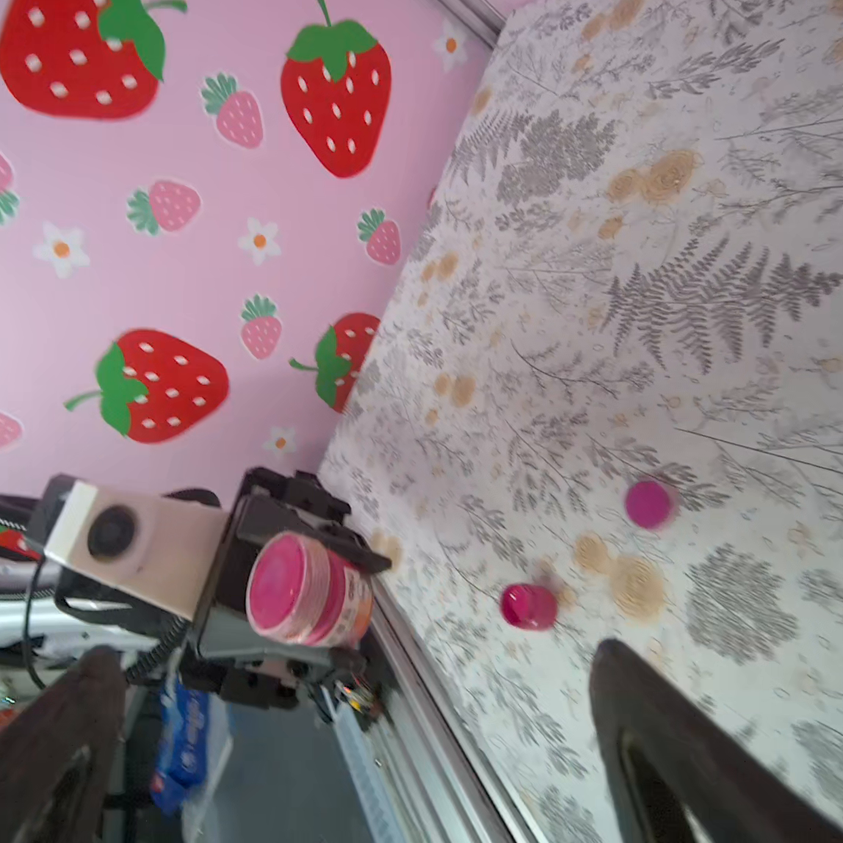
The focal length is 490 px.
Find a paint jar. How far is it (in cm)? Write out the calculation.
Pixel: (309, 593)
Edge pixels: (249, 577), (371, 610)
Size in pixels = √((371 − 249)² + (610 − 577)²) = 126 px
Physical size ≈ 4.5 cm
Distance = focal length × physical size / size in pixels = 490 × 4.5 / 126 = 17.5 cm
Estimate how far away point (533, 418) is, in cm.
46.5
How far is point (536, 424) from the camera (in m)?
0.462
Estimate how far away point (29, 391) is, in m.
0.679
